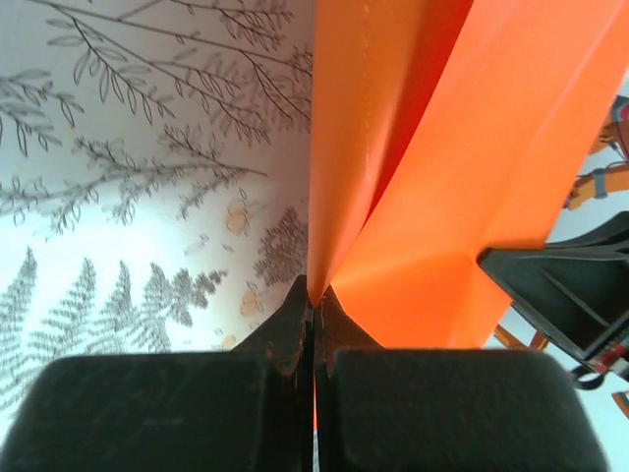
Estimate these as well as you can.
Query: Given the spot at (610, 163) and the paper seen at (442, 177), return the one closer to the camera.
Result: The paper seen at (442, 177)
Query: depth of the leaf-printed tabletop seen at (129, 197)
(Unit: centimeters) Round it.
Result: 14 centimeters
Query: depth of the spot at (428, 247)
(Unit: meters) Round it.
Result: 0.21 meters
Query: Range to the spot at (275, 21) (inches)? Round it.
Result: 6 inches
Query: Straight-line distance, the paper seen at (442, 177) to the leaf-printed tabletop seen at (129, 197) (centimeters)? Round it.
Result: 14 centimeters
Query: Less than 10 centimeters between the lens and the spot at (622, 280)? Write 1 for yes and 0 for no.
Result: 0
